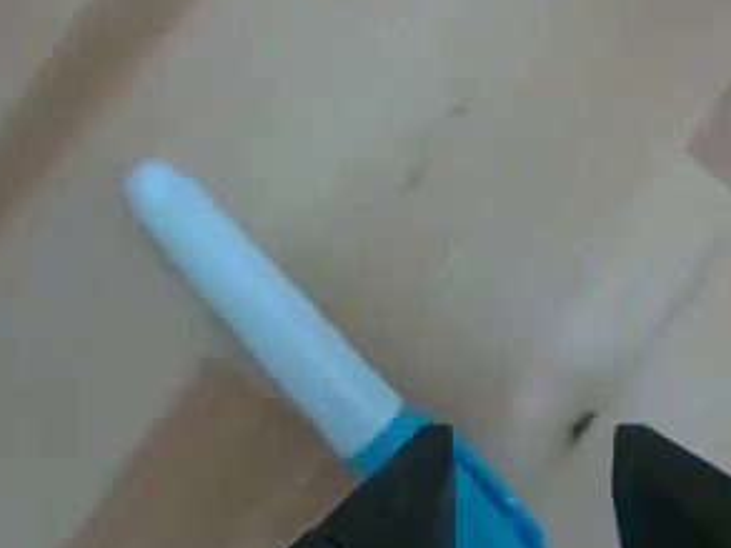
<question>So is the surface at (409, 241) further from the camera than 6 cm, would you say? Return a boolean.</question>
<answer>true</answer>
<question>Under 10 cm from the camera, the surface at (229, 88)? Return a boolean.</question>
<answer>false</answer>
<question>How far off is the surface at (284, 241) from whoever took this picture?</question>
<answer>about 12.7 cm</answer>
